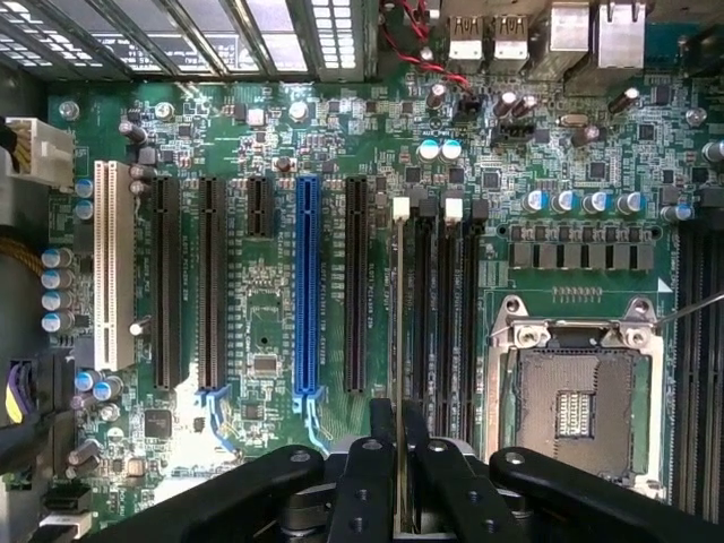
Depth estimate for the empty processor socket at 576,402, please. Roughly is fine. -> Depth: 192 mm.
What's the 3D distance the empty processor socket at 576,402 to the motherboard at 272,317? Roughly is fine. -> Roughly 137 mm.
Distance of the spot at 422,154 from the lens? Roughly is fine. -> I'd estimate 184 mm.
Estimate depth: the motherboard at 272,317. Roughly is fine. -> Its depth is about 194 mm.
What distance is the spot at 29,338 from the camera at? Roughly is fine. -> About 188 mm from the camera.
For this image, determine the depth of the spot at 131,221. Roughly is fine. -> I'd say 189 mm.
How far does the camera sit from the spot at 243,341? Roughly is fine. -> Maybe 195 mm.
